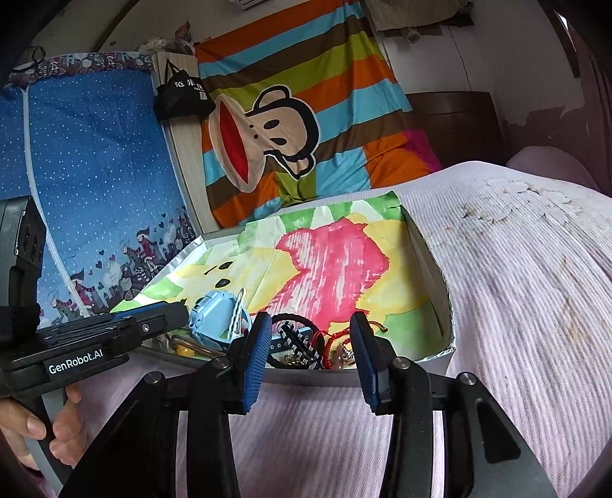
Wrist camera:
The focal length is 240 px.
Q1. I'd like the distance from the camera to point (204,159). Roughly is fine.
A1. Approx. 126 centimeters

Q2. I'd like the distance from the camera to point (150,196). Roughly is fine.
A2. Approx. 87 centimeters

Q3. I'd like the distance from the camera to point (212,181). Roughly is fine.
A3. Approx. 129 centimeters

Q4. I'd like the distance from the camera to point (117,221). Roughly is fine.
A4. Approx. 71 centimeters

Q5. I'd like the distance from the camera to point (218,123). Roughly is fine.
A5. Approx. 122 centimeters

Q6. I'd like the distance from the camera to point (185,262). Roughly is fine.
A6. Approx. 36 centimeters

